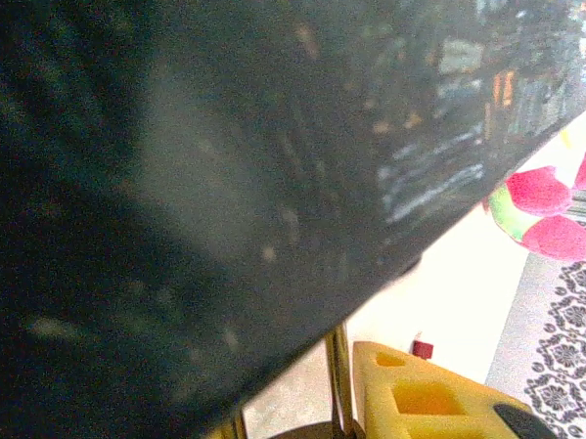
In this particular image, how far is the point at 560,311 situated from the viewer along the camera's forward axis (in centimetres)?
55.6

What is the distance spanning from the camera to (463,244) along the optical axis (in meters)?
0.318

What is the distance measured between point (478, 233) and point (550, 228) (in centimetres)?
6.4

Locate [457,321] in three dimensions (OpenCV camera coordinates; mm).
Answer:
(150, 93, 349)

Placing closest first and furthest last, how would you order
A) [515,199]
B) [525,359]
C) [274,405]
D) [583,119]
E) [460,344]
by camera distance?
[274,405] → [583,119] → [515,199] → [460,344] → [525,359]

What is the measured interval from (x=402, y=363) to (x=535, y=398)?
576 millimetres

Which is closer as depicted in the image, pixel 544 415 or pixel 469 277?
pixel 469 277

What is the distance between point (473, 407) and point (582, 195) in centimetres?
68.5

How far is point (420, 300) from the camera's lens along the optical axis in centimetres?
27.1

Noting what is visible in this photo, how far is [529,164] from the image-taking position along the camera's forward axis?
23.8cm

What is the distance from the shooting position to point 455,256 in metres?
0.309

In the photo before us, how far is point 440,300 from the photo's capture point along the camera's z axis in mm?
303

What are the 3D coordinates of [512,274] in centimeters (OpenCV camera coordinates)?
(27.9, 7.0, 48.6)

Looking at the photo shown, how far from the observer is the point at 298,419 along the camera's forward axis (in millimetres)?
186

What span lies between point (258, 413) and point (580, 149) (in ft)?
0.800

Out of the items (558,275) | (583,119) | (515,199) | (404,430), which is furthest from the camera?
(558,275)

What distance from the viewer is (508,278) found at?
47.6 cm

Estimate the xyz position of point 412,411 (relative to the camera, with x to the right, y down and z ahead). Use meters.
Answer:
(0.022, 0.036, 0.071)

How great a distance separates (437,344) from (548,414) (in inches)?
12.58

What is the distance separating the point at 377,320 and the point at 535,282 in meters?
0.491

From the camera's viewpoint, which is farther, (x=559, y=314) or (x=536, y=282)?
(x=536, y=282)

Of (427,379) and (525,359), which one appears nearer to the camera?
(427,379)

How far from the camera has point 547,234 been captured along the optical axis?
288mm
